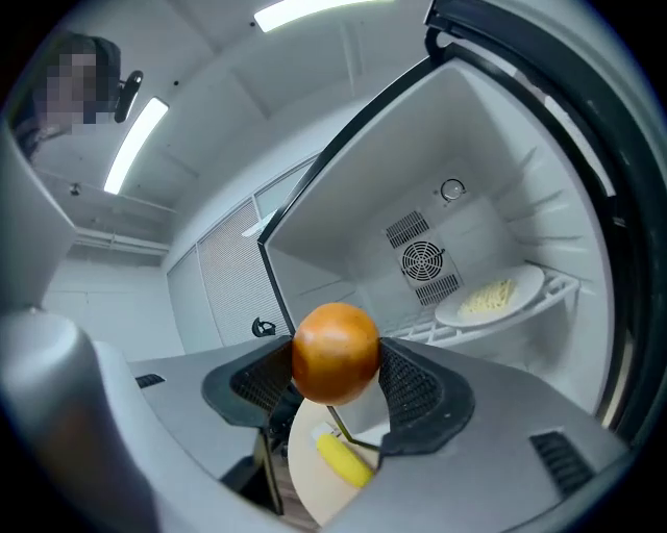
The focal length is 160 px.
the orange located at [335, 352] vs the surface at [220, 328], which is further away
Comparing the surface at [220, 328] and the orange located at [335, 352], the more distant object is the surface at [220, 328].

How far does the camera sit from the surface at [215, 160]?
The surface at [215, 160] appears at a camera distance of 69.7 inches.

So how far away from us is the surface at [443, 212] in this picture?
From the lens, the surface at [443, 212] is about 10.0 inches away.

i need the depth for the surface at [473, 249]
As far as I can tell, the surface at [473, 249] is 9.0 inches from the camera.

Say the depth of the surface at [453, 233].
The camera sees the surface at [453, 233] at a depth of 9.8 inches.

Please determine whether the surface at [247, 181] is closer to the camera than the surface at [353, 301].
No

